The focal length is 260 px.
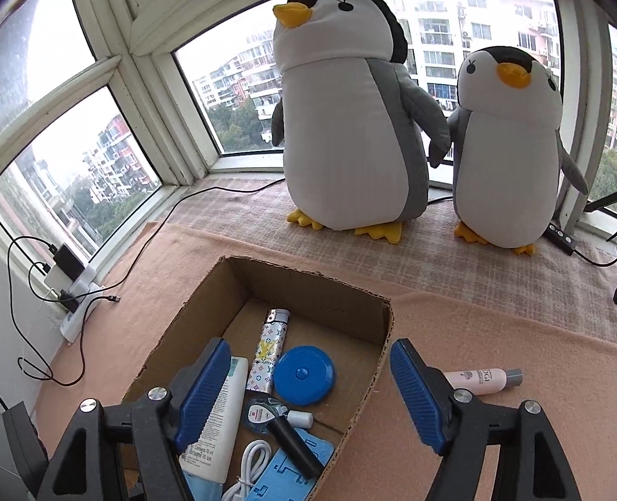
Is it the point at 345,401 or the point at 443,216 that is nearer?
the point at 345,401

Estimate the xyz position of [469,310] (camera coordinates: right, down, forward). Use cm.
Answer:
(14.8, 5.2, 20.4)

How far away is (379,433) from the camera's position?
15.7 cm

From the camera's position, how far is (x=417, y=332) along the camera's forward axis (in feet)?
0.680

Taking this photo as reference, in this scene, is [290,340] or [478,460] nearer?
[478,460]

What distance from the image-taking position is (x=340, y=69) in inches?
7.65

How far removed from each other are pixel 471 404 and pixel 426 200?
0.252 meters

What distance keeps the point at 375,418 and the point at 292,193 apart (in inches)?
10.42

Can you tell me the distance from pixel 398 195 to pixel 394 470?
0.829ft

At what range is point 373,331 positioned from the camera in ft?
0.648

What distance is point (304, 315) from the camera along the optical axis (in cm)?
23.9

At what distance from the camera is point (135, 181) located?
49.8cm

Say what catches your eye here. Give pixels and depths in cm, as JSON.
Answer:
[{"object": "white tube", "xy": [219, 419], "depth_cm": 16.3}]

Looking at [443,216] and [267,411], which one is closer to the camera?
[267,411]

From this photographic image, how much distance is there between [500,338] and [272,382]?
204 millimetres

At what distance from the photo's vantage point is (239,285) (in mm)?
259

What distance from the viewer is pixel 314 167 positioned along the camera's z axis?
0.271 m

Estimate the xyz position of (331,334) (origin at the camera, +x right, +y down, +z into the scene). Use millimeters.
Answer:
(20, 74, 223)
